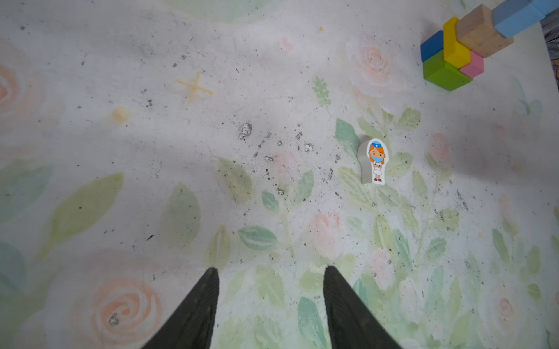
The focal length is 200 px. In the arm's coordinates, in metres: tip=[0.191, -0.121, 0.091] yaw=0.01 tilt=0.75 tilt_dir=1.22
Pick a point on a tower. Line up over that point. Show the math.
Tower: at (453, 51)
Going straight down, the gripper lands at: (240, 252)
Error right in the picture ≈ 0.271 m
Error up in the picture ≈ 0.230 m
Picture right, in the arm's axes = (cos(yaw), sin(yaw)) = (cos(0.01), sin(0.01)) = (1.000, 0.010)
Picture up, in the arm's axes = (-sin(yaw), cos(yaw)) = (-0.010, 1.000)
Move = error right * picture right + error up * picture up = 0.271 * (1.000, 0.010) + 0.230 * (-0.010, 1.000) = (0.269, 0.233) m
Target = tip + move = (0.191, -0.121) + (0.269, 0.233) = (0.460, 0.112) m
Distance to move = sqrt(0.269^2 + 0.233^2) = 0.356 m
Lined up before the move (within 0.02 m)? 0.356 >= 0.02, so no
